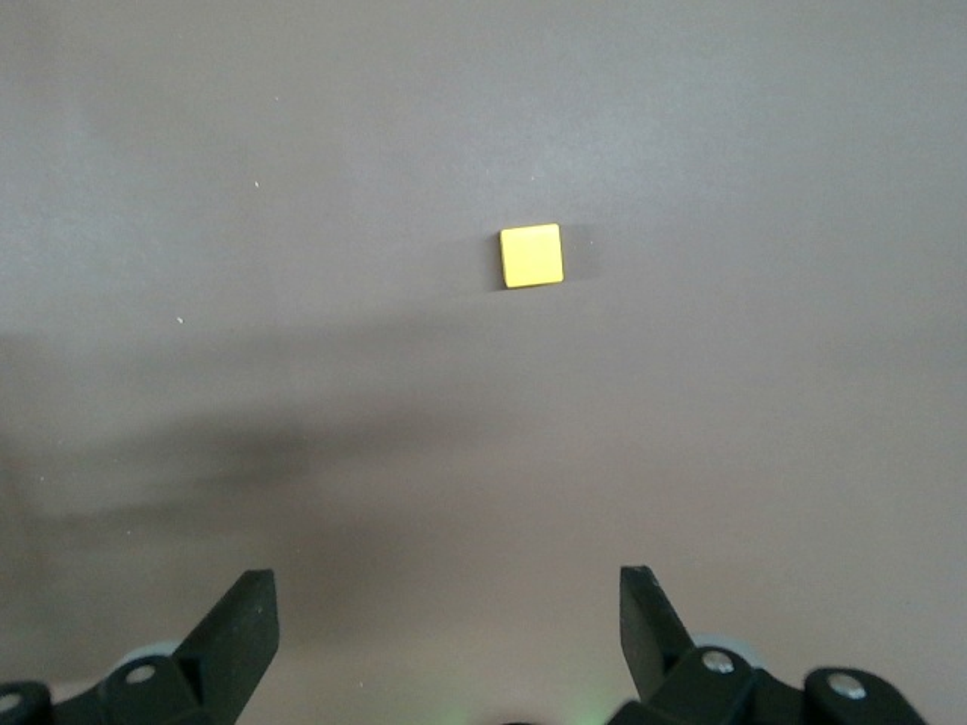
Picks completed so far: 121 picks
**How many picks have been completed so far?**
121 picks

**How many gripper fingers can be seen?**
Two fingers

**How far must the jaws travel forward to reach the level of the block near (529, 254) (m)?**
0.392

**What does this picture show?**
A yellow block sits on a plain grey surface, with the two black fingers of a gripper reaching in from the bottom edge.

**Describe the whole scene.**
The camera looks down at a smooth grey surface with soft shadows and a few tiny pale specks. A single yellow block lies above the middle of the view. Two black gripper fingers with metal screws or pins show at the bottom left and bottom right.

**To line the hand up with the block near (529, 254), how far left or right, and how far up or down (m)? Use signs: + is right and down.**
(+0.054, -0.117)

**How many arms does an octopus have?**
An octopus has eight arms.

